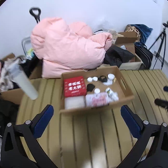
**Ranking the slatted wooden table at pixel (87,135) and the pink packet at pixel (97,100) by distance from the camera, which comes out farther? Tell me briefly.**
Farther: the pink packet

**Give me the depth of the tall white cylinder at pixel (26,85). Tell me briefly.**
Maybe 31.9 cm.

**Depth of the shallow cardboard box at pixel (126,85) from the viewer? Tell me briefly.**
I'd say 34.0 cm.

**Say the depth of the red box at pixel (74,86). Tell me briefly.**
About 39.2 cm.

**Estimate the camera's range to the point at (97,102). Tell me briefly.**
34.2 cm, roughly.

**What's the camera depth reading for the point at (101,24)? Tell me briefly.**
Around 65.5 cm.

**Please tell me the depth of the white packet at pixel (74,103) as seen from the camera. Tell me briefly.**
The depth is 32.2 cm.

